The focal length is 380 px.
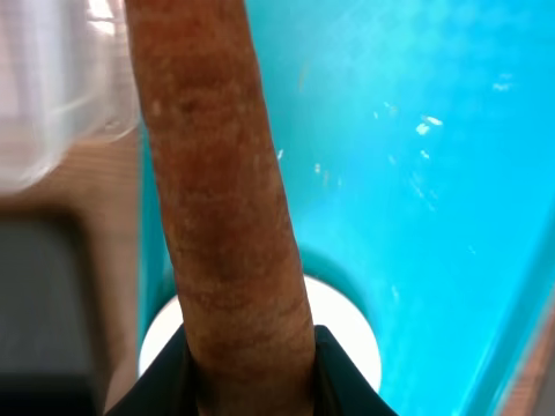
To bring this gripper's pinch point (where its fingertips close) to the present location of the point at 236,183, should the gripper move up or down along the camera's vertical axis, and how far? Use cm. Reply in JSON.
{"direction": "up", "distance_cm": 3.9}

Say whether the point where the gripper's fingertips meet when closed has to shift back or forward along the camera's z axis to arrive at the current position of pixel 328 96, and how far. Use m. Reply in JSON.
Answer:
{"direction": "forward", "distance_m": 0.146}

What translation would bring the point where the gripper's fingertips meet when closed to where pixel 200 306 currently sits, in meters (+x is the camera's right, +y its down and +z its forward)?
(-0.008, -0.014, -0.022)

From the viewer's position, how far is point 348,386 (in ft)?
0.209

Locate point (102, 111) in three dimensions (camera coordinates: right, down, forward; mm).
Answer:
(-113, -62, 235)

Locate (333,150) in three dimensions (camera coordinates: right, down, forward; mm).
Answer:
(37, -38, 254)

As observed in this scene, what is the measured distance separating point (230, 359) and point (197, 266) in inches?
0.76

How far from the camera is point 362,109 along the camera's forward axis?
245 mm

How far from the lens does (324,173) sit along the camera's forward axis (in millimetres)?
259

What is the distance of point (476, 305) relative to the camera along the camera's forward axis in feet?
0.998

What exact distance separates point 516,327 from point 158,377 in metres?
0.325

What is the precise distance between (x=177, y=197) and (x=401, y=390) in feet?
1.093

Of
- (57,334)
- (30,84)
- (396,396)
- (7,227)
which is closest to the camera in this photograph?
(30,84)

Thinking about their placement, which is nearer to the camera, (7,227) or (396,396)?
(7,227)

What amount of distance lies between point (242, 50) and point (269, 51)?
0.553 feet

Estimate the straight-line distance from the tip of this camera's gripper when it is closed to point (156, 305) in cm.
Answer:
21.6

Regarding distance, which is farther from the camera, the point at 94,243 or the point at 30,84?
the point at 94,243

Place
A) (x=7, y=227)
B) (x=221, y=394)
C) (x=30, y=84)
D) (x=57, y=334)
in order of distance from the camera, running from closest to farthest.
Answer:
(x=221, y=394)
(x=30, y=84)
(x=7, y=227)
(x=57, y=334)

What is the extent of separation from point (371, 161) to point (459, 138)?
0.193 feet

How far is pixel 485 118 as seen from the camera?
25.1cm

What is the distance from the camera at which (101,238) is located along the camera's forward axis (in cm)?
27.0

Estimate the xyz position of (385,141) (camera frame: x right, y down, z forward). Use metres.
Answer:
(0.071, -0.044, 0.254)

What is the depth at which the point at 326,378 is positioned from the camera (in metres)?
0.067

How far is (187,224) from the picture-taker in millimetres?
72

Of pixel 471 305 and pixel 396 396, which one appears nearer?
pixel 471 305

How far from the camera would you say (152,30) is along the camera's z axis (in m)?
0.070

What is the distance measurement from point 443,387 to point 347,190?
0.680 feet
